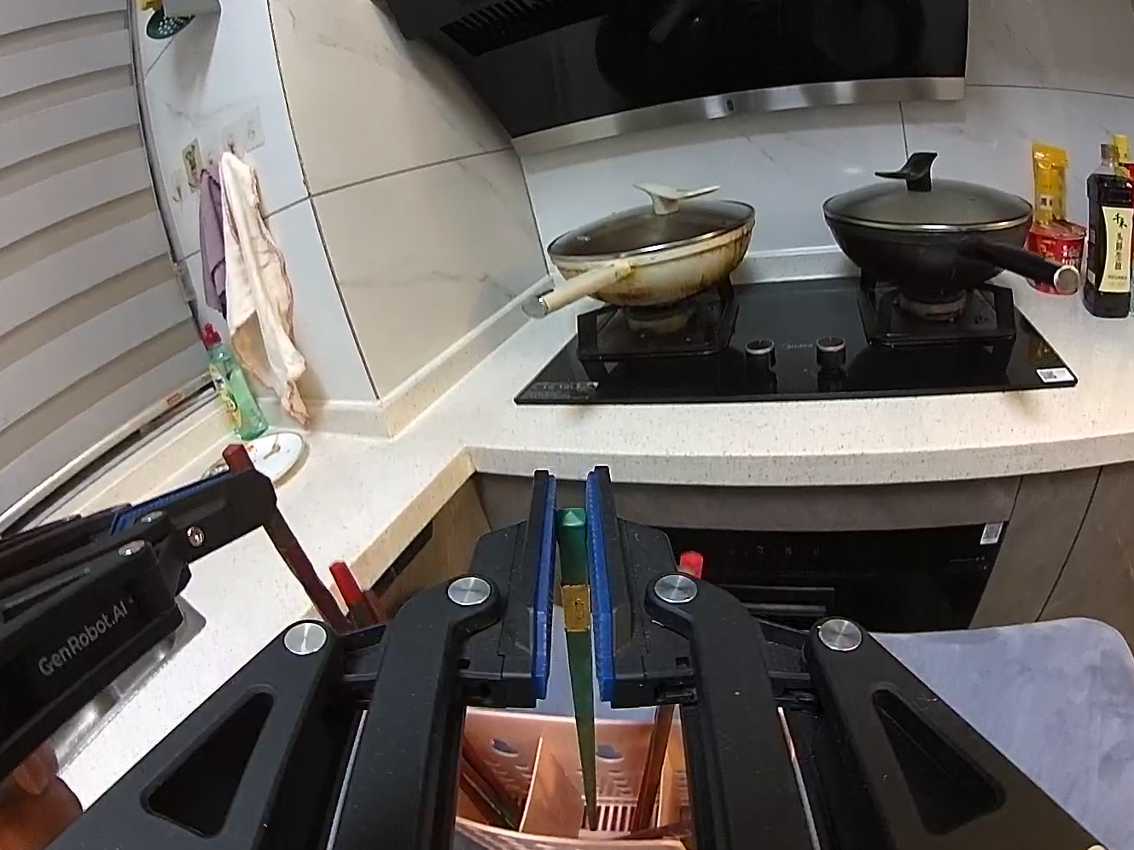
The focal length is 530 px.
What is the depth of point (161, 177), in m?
0.75
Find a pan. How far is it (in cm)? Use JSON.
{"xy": [677, 247], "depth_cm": 67.1}
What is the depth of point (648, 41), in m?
0.78
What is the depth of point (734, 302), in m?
0.89
